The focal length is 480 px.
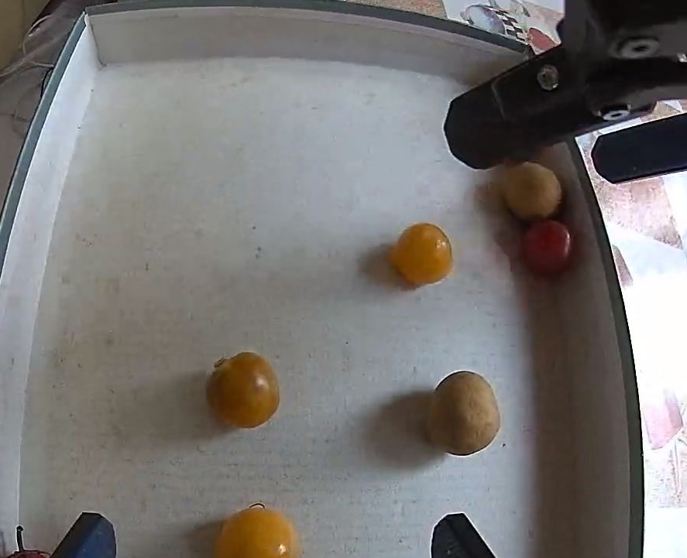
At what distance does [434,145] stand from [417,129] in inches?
0.43

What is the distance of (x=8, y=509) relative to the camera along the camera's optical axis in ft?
0.366

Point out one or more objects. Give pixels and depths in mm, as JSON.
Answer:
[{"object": "yellow fruit", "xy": [257, 548], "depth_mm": 110}, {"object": "tan round fruit", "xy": [464, 412], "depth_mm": 134}, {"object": "shallow white tray", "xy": [52, 188], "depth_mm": 160}]

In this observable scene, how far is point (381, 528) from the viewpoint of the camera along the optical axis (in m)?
0.135

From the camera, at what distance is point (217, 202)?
0.174m

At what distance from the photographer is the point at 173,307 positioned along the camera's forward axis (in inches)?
6.07

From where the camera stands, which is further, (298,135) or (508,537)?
(298,135)

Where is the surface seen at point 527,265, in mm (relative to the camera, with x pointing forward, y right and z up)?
(184, 74, 8)

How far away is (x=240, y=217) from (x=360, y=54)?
0.364ft

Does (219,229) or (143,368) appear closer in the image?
(143,368)

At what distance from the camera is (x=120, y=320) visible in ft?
0.491

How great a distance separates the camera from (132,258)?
0.525 ft

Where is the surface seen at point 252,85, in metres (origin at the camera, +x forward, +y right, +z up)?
(0.204, -0.037, 0.090)

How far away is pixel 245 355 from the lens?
136mm

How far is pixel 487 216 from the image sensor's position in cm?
19.3

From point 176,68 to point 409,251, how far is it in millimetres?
142

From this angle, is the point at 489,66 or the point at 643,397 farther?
the point at 489,66

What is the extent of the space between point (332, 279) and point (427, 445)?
0.065 meters
